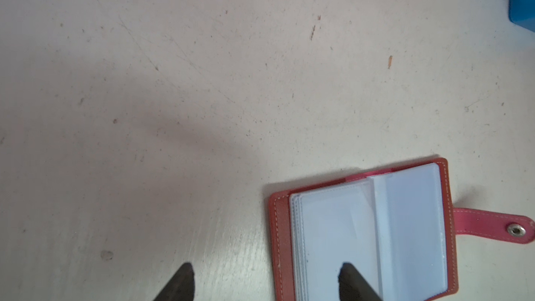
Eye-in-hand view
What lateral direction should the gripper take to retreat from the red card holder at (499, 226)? Left
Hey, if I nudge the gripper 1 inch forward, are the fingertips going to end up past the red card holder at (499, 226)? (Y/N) N
